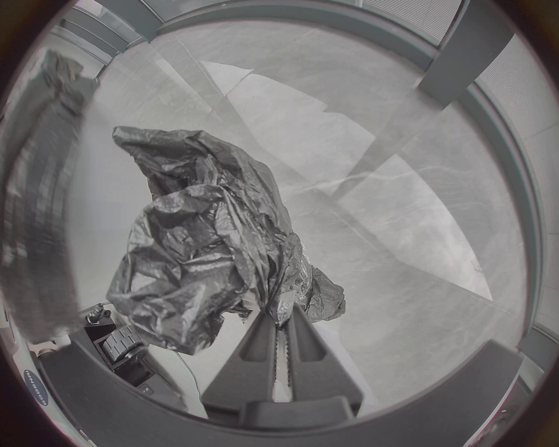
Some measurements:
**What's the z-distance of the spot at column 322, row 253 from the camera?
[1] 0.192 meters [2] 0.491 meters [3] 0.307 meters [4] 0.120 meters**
[1] 0.192 meters

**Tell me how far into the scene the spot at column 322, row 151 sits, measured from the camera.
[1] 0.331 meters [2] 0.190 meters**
[2] 0.190 meters

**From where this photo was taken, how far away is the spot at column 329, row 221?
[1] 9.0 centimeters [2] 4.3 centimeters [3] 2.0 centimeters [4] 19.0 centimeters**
[4] 19.0 centimeters

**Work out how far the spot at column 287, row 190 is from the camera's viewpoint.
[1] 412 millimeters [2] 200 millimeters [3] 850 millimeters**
[2] 200 millimeters

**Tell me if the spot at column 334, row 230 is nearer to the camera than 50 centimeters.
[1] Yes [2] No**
[1] Yes

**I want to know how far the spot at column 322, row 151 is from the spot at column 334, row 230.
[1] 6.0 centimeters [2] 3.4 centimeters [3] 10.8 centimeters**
[3] 10.8 centimeters

